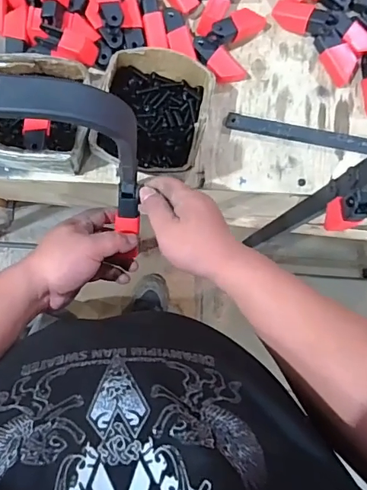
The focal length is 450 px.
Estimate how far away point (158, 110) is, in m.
0.563
